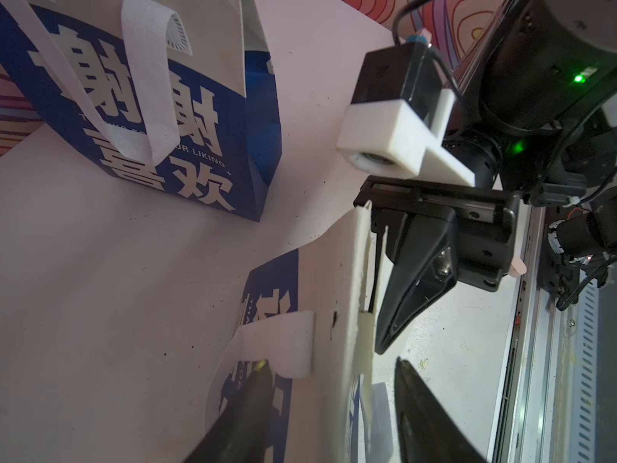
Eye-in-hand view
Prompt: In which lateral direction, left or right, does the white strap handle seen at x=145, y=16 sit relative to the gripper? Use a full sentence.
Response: The white strap handle seen at x=145, y=16 lies to the gripper's left.

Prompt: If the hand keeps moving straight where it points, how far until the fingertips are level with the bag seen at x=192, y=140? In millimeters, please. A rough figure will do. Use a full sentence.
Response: Along the tool axis, the bag seen at x=192, y=140 sits beyond the tool tip by 187mm.

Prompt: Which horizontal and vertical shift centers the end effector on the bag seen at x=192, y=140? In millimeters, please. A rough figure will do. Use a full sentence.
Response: Lining up the fingers on the bag seen at x=192, y=140 means moving them 129mm left and 47mm up.

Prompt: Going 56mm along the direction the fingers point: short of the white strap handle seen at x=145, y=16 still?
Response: Yes.

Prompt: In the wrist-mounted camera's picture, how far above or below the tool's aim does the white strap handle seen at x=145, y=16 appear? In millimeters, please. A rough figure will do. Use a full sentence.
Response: To line the gripper up with the white strap handle seen at x=145, y=16 in its own frame, it must move 122mm up.

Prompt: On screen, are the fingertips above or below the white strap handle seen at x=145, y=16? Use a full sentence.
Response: The fingertips appear below the white strap handle seen at x=145, y=16 in the shot.

